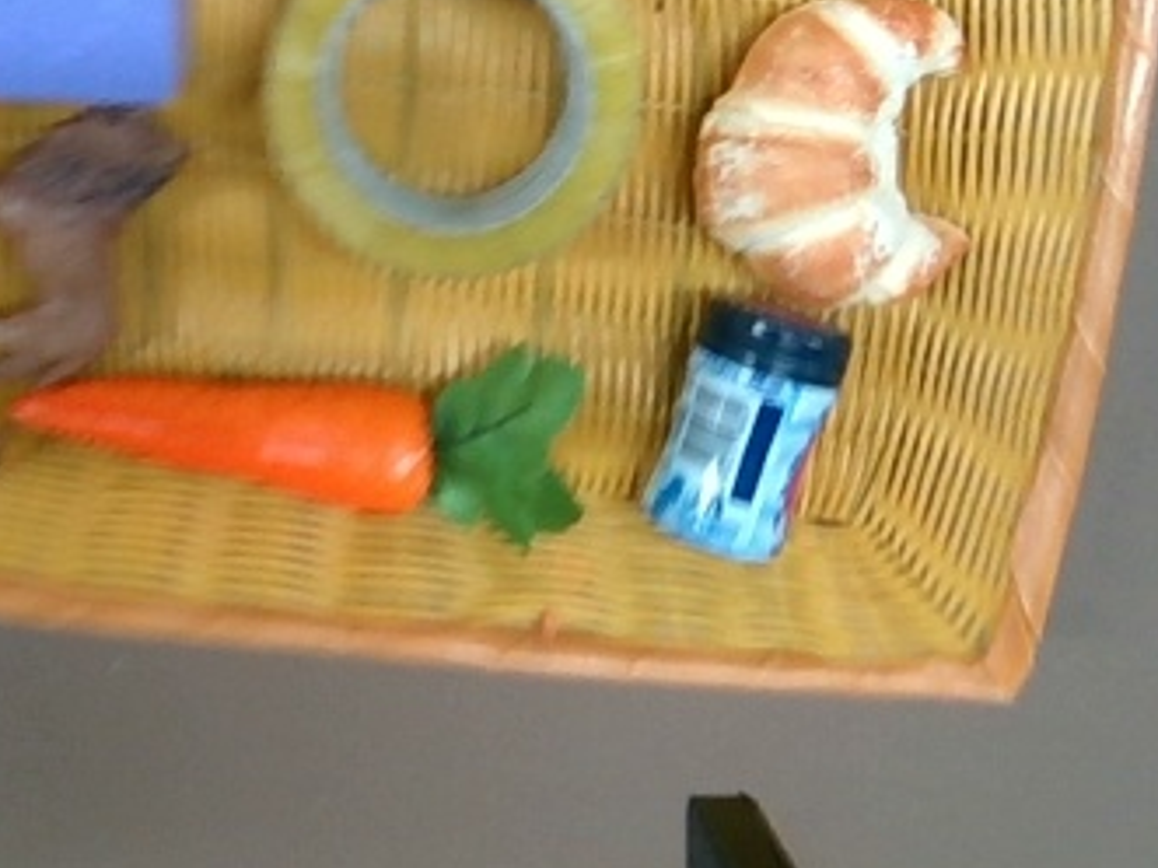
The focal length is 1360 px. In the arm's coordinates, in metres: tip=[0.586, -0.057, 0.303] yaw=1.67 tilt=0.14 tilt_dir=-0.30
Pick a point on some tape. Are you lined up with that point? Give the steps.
Tape: at (400, 225)
Where the gripper would land: (389, 283)
Gap right in the image ≈ 0.006 m
Gap up in the image ≈ 0.028 m
Image right, in the arm's axes = (cos(yaw), sin(yaw)) = (cos(1.67), sin(1.67)) = (-0.099, 0.995)
Image up, in the arm's axes = (-sin(yaw), cos(yaw)) = (-0.995, -0.099)
Move = gap right * image right + gap up * image up = 0.006 * (-0.099, 0.995) + 0.028 * (-0.995, -0.099) = (-0.028, 0.003) m
New position = tip + move = (0.586, -0.057) + (-0.028, 0.003) = (0.558, -0.054) m
Distance to move = sqrt((-0.028)^2 + 0.003^2) = 0.028 m
Lined up (within 0.02 m)? 0.028 >= 0.02, so no
